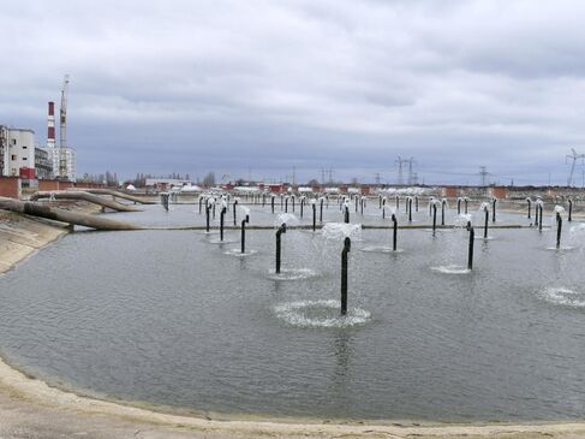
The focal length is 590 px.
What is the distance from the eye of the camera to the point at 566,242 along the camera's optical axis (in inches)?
1866

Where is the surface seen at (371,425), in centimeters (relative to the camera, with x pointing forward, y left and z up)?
(1074, -142, -368)

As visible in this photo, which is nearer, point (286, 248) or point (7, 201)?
point (286, 248)

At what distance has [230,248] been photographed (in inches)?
1564

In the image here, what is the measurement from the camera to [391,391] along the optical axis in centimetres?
1294

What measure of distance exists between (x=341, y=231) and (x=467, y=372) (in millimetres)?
36664

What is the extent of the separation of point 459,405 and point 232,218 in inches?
2477

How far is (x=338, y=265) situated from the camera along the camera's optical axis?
32072mm

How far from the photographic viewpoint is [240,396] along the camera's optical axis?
1231cm

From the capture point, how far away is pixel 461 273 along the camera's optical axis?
30222 millimetres

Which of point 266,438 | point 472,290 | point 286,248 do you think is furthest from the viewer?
point 286,248

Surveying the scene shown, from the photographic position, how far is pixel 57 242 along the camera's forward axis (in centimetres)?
4230

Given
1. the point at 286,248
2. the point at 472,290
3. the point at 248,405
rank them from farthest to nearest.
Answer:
the point at 286,248 > the point at 472,290 > the point at 248,405

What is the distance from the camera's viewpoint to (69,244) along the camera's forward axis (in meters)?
40.9

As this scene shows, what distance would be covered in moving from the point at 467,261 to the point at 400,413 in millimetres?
23896

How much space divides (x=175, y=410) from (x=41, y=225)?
40.0 meters

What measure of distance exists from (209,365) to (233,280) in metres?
12.4

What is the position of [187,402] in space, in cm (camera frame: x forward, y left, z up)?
(1189, 212, -370)

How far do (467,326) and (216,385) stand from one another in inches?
372

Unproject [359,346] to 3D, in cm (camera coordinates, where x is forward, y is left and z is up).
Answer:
(1630, -182, -347)

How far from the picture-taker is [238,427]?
9885 mm

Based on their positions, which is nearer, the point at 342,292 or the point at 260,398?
the point at 260,398

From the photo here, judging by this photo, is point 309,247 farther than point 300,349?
Yes
